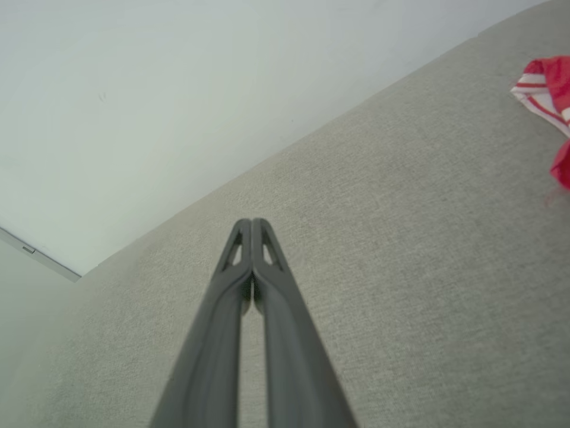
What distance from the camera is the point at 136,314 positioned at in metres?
0.369

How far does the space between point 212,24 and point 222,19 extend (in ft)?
0.071

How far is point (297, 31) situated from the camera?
1.763 feet

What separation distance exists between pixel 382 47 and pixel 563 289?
528 mm

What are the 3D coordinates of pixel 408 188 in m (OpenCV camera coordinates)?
(0.107, -0.023, 0.266)

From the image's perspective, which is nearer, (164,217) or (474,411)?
(474,411)

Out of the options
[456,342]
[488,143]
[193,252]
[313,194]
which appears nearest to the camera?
[456,342]

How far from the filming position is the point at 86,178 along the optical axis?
732mm

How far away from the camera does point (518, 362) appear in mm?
160

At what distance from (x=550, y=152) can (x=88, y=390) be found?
20.04 inches

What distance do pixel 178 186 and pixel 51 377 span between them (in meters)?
0.491

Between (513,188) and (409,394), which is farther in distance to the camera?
(513,188)

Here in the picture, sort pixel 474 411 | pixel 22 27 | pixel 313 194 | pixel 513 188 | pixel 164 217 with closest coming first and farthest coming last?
1. pixel 474 411
2. pixel 513 188
3. pixel 313 194
4. pixel 22 27
5. pixel 164 217

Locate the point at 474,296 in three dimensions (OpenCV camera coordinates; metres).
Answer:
(0.114, 0.050, 0.188)

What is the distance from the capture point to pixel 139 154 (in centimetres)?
68.7

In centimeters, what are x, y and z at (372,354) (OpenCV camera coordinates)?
(5.6, 9.1, 19.5)

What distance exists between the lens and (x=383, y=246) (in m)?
0.240

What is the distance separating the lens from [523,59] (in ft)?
0.998

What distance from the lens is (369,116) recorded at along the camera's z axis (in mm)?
396

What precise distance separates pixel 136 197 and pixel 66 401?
21.55 inches

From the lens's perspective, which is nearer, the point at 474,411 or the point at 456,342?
the point at 474,411

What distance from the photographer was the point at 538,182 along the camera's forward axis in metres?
0.211

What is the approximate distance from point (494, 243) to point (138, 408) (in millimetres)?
332
